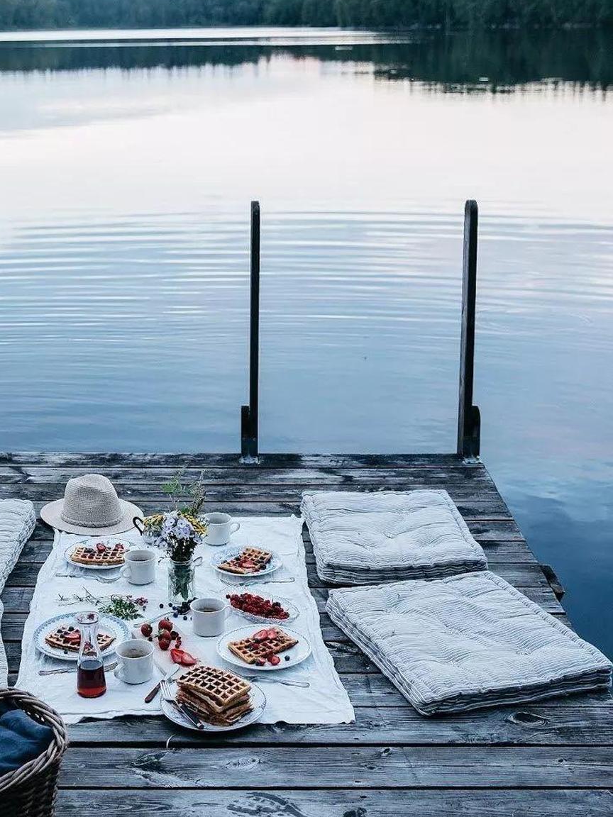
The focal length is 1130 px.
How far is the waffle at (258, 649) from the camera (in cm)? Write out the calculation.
Opposite edges: (239, 660), (294, 637)
True span ≈ 24.8 cm
Span in the image = √((294 − 239)² + (660 − 637)²) = 60 px
Depth = focal length × true span ÷ span in the image = 1130 × 24.8 ÷ 60 = 467.1 cm
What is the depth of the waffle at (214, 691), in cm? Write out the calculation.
Opposite edges: (176, 695), (250, 695)
True span ≈ 28.5 cm
Span in the image = 250 − 176 = 74 px
Depth = focal length × true span ÷ span in the image = 1130 × 28.5 ÷ 74 = 435.2 cm
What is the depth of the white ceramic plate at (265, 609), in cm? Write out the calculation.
Opposite edges: (225, 597), (296, 617)
True span ≈ 32.0 cm
Span in the image = √((296 − 225)² + (617 − 597)²) = 74 px
Depth = focal length × true span ÷ span in the image = 1130 × 32.0 ÷ 74 = 488.6 cm
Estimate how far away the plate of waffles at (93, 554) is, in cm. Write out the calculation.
Opposite edges: (66, 556), (125, 556)
True span ≈ 29.1 cm
Span in the image = 125 − 66 = 59 px
Depth = focal length × true span ÷ span in the image = 1130 × 29.1 ÷ 59 = 557.3 cm
